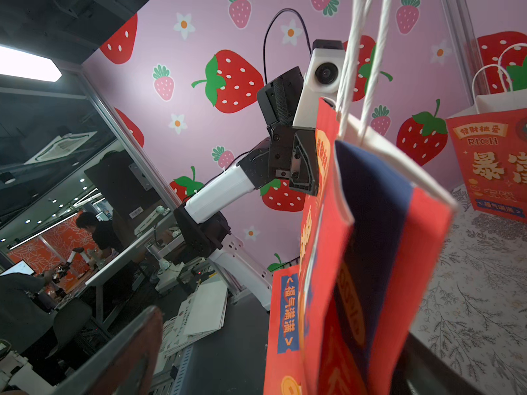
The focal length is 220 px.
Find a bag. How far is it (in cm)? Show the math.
Position in the image: (517, 135)
Endpoints: (514, 91), (514, 219)
Span in pixels = 219 - 91 = 128 px
Real span ≈ 27.6 cm
Distance = focal length · real span / span in pixels = 220 · 27.6 / 128 = 47.4 cm
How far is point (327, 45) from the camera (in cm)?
21.7
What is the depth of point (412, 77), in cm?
68.5
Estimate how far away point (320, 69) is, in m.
0.226
